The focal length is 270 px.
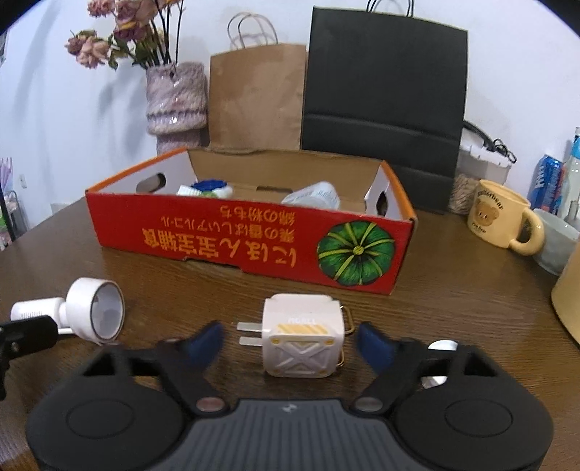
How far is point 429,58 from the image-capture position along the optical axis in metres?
0.28

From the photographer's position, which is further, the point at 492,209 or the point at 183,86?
the point at 183,86

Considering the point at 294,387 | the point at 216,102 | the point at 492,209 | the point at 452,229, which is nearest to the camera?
the point at 294,387

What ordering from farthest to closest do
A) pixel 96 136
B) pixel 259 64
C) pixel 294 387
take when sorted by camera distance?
pixel 96 136, pixel 259 64, pixel 294 387

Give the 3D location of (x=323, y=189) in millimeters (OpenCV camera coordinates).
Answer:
(32, -71, 258)

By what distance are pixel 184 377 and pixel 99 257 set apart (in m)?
0.27

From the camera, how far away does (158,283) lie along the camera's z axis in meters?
0.22

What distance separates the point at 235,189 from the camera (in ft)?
1.40

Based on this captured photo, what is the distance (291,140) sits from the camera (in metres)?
0.45

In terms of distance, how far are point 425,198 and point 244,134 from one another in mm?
343

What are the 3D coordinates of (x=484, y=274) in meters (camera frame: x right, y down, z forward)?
(0.224, 0.014, 0.254)

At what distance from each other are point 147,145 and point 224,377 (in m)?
0.69

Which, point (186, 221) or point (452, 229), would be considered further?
point (452, 229)

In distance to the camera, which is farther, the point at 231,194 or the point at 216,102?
the point at 216,102

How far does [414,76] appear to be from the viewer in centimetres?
30.4

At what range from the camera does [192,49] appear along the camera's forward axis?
442 mm

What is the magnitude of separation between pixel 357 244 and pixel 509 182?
20.22 inches

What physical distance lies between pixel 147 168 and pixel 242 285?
0.24 metres

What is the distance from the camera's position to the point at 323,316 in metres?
0.14

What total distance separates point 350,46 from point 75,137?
0.93m

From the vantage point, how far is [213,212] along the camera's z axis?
0.679 ft

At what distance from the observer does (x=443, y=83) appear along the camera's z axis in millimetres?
292

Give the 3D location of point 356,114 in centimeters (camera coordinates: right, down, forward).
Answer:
(10.1, -22.8, 36.4)
